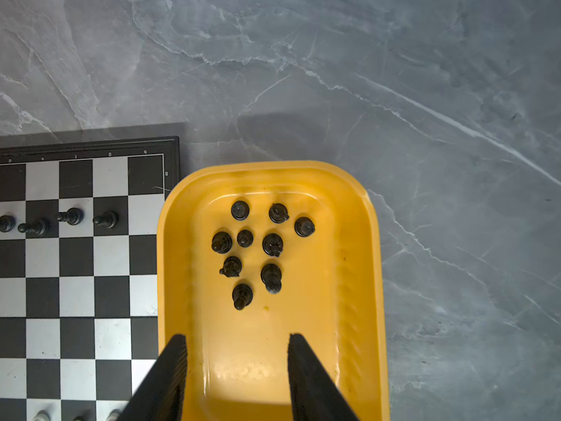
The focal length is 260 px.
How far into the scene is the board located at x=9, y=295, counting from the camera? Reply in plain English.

The board located at x=9, y=295 appears at a camera distance of 220 millimeters.

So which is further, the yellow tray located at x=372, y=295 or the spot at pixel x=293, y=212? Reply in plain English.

Comparing how far the yellow tray located at x=372, y=295 and the spot at pixel x=293, y=212 are from the camera, the farther is the spot at pixel x=293, y=212.

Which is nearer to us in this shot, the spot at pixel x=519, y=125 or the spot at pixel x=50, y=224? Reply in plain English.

Of the spot at pixel x=519, y=125 and the spot at pixel x=50, y=224, the shallower in depth is the spot at pixel x=50, y=224.

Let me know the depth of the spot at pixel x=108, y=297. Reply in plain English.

As far as I can tell, the spot at pixel x=108, y=297 is 228 millimeters from the camera.

